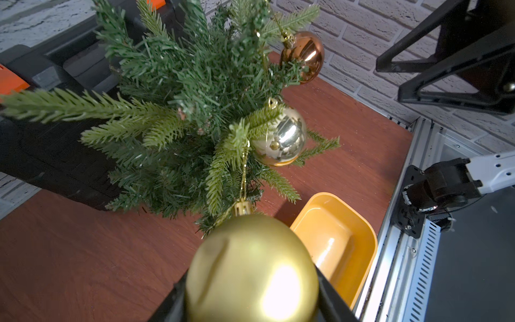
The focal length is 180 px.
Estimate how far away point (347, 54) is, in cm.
64.0
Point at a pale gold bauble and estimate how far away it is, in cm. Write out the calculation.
Position in the image: (278, 148)
Opposite edges: (261, 162), (303, 120)
Size in the image = sqrt((303 - 261)^2 + (162 - 120)^2) = 59 px
Actual size: about 5.2 cm
Distance = focal length * actual size / size in the image = 180 * 5.2 / 59 = 15.9 cm
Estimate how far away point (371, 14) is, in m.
0.531
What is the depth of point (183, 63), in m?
0.144
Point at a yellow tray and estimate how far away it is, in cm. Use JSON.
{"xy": [337, 235], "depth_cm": 44.1}
